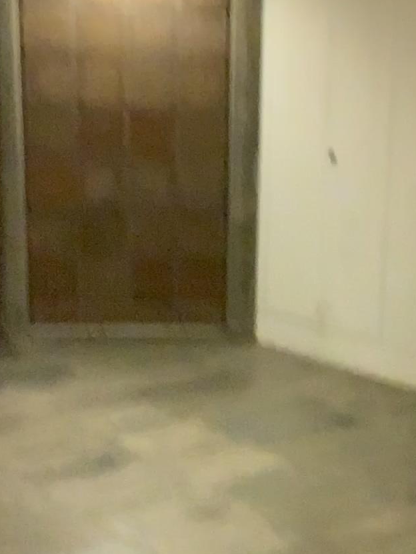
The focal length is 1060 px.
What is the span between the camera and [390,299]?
4912 millimetres

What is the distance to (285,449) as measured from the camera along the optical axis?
3.95 metres

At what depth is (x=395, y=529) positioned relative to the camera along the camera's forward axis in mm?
3236

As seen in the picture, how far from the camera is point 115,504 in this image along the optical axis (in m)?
3.42

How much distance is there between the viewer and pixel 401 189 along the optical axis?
189 inches
